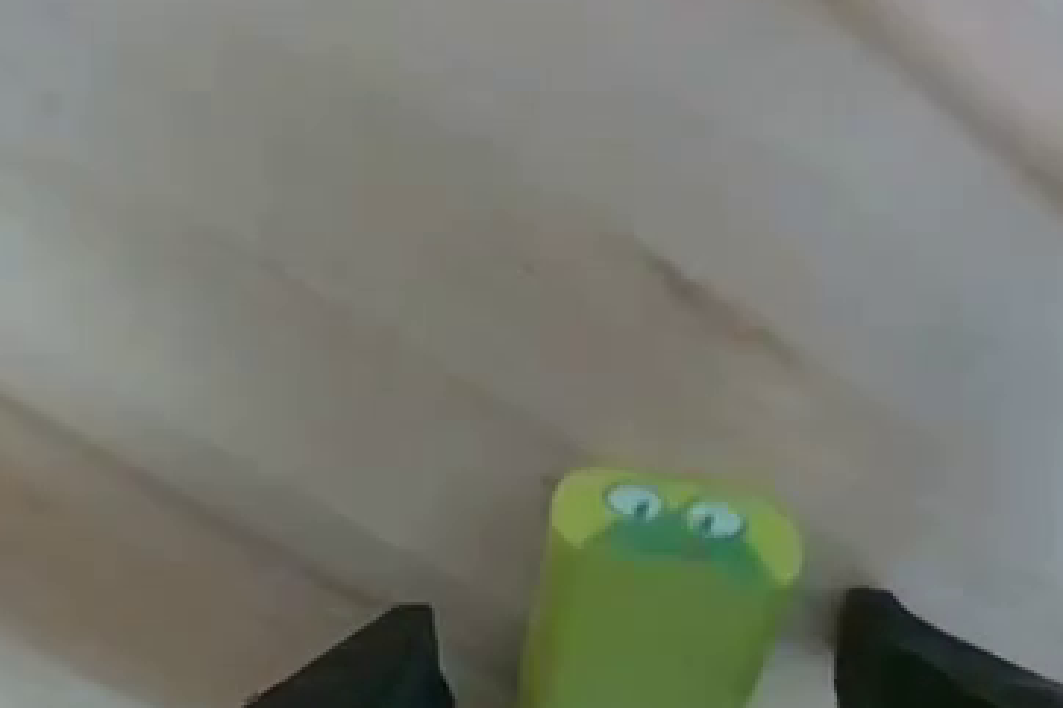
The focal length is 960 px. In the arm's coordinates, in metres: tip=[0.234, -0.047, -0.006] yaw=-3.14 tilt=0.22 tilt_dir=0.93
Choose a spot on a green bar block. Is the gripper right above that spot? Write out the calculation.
Green bar block: pixel (673, 553)
Spot straight below the gripper: (651, 642)
Error right in the image: about 0.001 m
Error up in the image: about 0.018 m
Image right, in the arm's axes = (cos(yaw), sin(yaw)) = (cos(-3.14), sin(-3.14)) = (-1.000, -0.002)
Image up, in the arm's axes = (-sin(yaw), cos(yaw)) = (0.002, -1.000)
Move = error right * image right + error up * image up = 0.001 * (-1.000, -0.002) + 0.018 * (0.002, -1.000) = (-0.001, -0.018) m
Target = tip + move = (0.234, -0.047) + (-0.001, -0.018) = (0.233, -0.065) m
Length of the move = sqrt((-0.001)^2 + (-0.018)^2) = 0.018 m
Lined up (within 0.02 m)? 0.018 < 0.02, so yes
